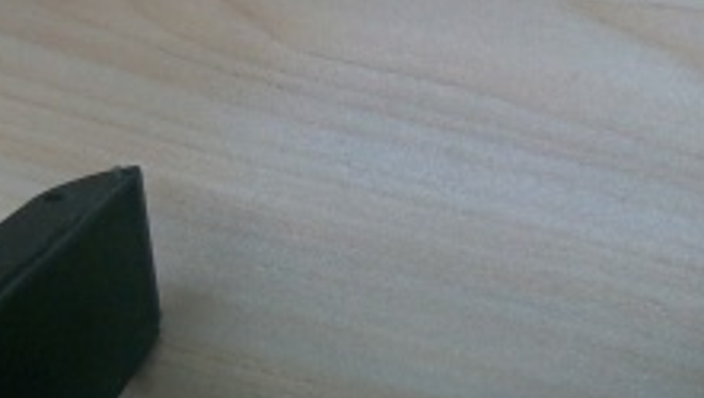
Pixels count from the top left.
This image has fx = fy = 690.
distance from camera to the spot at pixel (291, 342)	10.0 centimetres
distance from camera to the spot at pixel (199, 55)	12.0 centimetres
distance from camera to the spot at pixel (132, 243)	7.8 centimetres
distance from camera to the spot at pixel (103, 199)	7.3 centimetres
